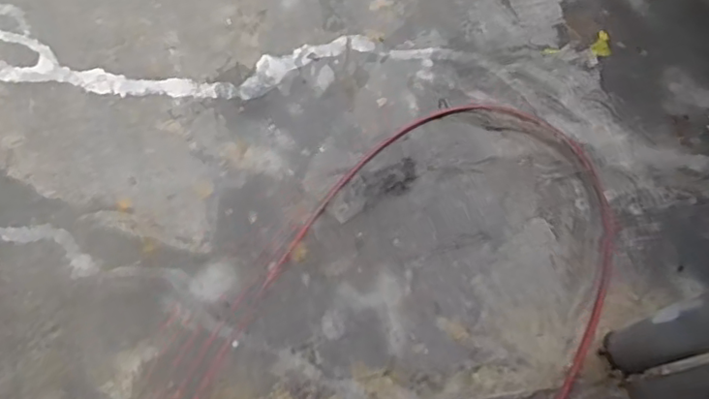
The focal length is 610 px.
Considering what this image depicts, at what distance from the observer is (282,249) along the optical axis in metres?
1.643

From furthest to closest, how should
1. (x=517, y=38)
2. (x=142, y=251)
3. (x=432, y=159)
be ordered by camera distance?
(x=517, y=38)
(x=432, y=159)
(x=142, y=251)

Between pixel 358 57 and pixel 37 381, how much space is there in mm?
1253

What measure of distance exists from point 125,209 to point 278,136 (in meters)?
0.474

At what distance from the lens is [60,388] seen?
142.6 centimetres

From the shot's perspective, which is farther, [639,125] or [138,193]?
[639,125]

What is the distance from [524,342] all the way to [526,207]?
1.223ft

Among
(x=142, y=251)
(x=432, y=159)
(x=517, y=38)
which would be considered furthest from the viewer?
(x=517, y=38)

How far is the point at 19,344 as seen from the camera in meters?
1.436

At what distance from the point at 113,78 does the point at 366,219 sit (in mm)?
859

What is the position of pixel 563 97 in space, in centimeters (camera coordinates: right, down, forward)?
(62.8, -31.4, 191.0)

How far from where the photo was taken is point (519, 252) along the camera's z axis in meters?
1.698

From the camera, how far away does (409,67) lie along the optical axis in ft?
6.086

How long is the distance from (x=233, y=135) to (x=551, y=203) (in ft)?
2.996

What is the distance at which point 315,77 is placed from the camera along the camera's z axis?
1831mm

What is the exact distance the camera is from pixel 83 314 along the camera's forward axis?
58.62 inches

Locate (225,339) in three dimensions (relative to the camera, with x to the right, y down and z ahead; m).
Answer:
(-0.322, 0.343, 1.512)

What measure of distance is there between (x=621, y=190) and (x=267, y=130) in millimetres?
1017

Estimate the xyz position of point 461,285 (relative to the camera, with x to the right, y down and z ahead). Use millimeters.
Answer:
(277, 223, 1668)

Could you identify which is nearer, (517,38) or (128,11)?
(128,11)

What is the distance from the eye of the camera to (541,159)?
5.936 feet

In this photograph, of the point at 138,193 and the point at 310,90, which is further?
the point at 310,90

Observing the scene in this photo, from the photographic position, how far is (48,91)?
171.8 cm
